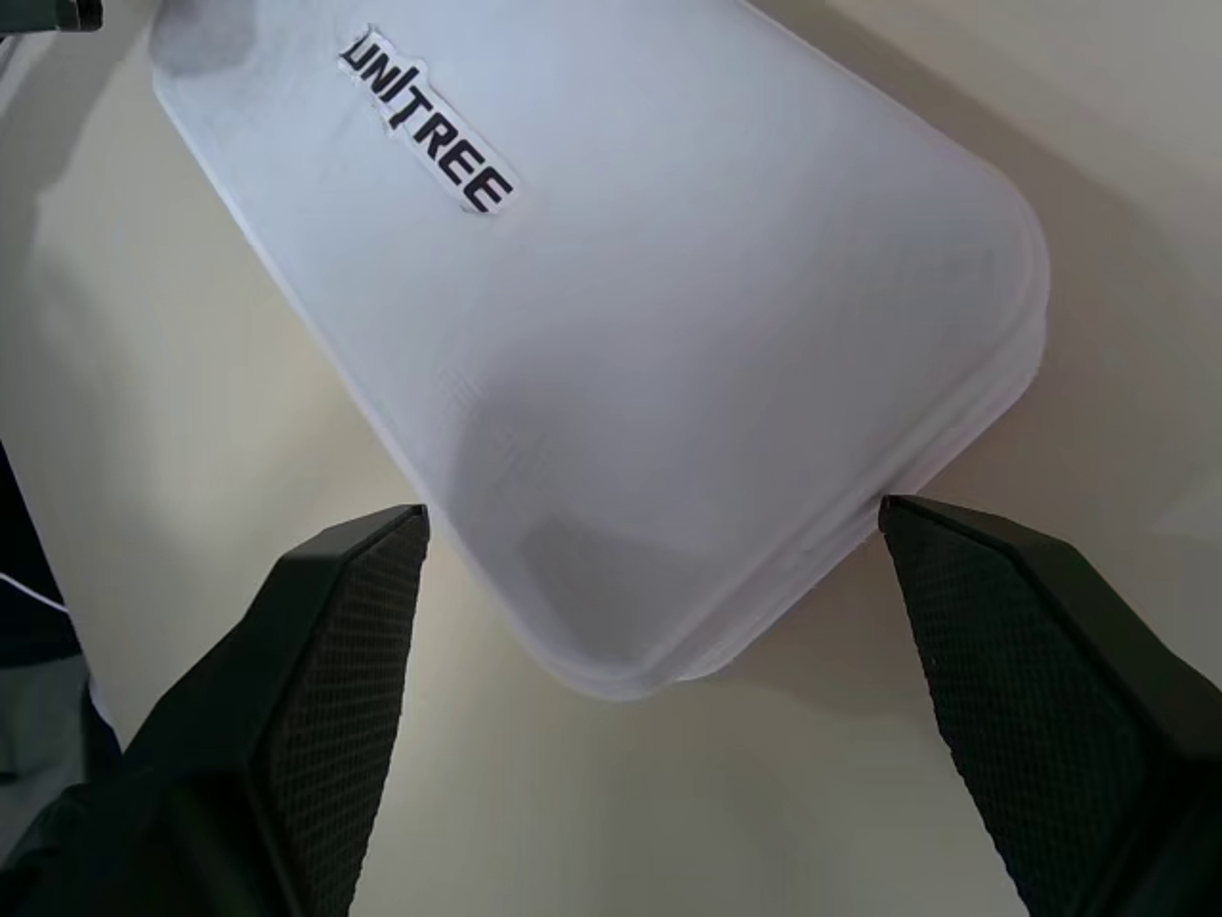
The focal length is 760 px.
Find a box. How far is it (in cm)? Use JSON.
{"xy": [611, 325], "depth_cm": 10.4}
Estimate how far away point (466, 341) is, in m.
0.112
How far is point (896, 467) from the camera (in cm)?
9.1
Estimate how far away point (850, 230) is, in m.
0.095
